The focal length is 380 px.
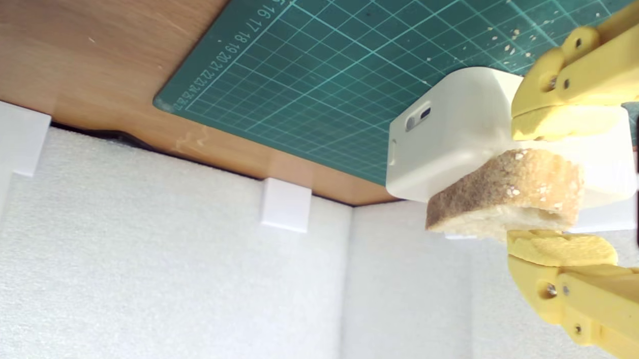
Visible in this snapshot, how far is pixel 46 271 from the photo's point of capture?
1.178ft

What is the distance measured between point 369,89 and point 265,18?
0.089m

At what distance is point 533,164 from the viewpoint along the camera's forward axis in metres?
0.191

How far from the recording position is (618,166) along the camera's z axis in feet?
0.780

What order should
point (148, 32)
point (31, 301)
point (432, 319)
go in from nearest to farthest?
point (148, 32), point (31, 301), point (432, 319)

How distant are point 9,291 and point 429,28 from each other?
420 mm

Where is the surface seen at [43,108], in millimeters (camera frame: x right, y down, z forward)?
(-277, -71, 370)

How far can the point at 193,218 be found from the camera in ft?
1.474

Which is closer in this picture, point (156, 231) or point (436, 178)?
point (436, 178)

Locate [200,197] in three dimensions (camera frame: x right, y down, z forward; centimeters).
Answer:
(-14.7, 2.2, 45.9)

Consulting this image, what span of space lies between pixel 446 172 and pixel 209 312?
333 mm

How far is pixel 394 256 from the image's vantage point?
0.510 metres

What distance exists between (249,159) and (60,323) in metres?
0.255

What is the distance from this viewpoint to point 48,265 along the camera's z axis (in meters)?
0.361

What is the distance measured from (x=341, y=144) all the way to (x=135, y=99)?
0.192m

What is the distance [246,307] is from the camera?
46.7 centimetres

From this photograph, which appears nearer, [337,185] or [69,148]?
[69,148]

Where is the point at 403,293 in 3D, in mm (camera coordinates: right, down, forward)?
(108, 148, 485)

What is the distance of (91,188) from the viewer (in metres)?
0.395

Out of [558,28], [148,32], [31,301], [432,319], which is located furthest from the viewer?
[432,319]

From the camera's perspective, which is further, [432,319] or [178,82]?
[432,319]

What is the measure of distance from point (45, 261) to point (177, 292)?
0.135 meters

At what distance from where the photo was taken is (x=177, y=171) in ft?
1.471
